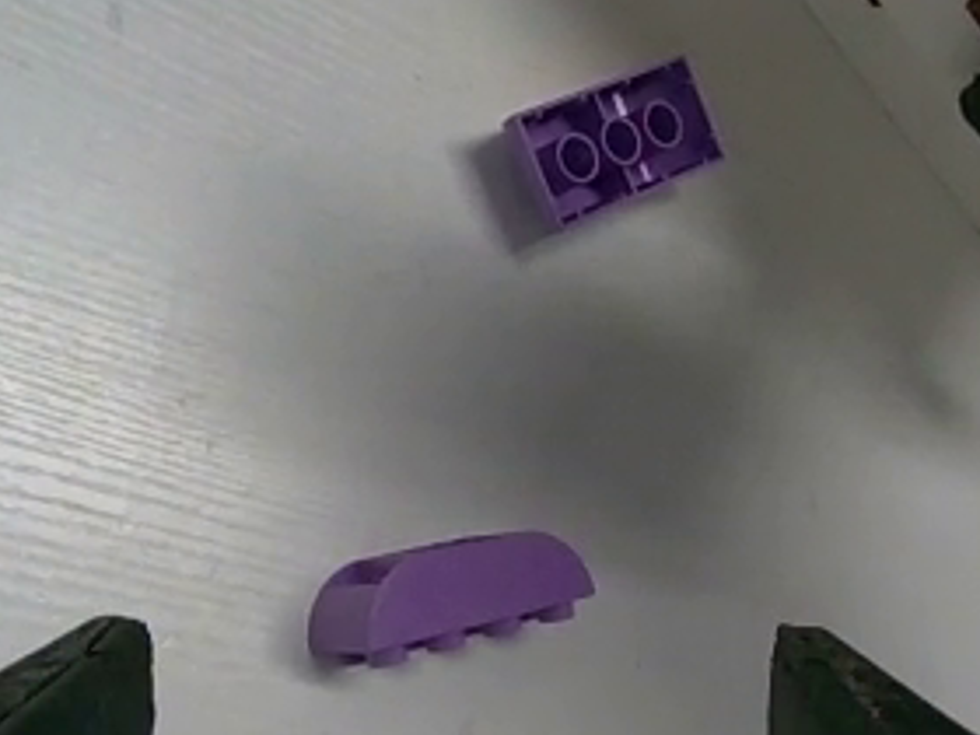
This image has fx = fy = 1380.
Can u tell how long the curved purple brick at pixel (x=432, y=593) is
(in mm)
It's 67mm long.

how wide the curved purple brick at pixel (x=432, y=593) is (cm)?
2.1cm

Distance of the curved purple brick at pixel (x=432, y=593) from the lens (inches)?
Around 12.3in.

